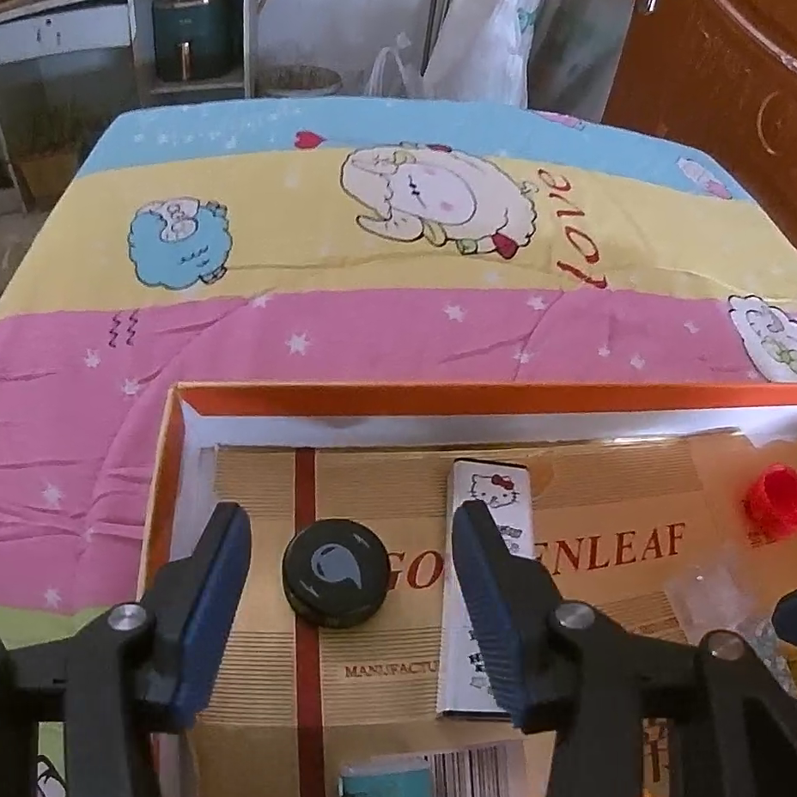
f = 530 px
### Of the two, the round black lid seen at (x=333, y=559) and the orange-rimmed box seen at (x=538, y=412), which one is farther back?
the orange-rimmed box

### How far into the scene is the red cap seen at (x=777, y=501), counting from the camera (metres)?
~0.158m

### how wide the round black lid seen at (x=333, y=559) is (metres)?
~0.028m

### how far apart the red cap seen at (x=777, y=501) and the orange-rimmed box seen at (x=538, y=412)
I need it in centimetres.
~11.8cm

